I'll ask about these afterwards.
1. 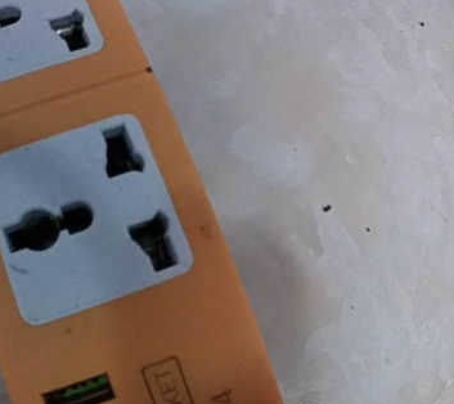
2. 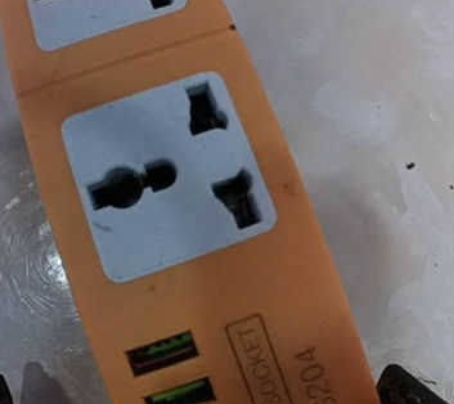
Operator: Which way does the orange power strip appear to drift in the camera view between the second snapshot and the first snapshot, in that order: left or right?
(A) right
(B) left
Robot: (B) left
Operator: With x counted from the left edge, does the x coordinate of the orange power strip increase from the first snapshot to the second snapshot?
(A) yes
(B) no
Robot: (A) yes
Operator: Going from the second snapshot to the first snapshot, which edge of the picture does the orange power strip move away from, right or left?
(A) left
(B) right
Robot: (B) right
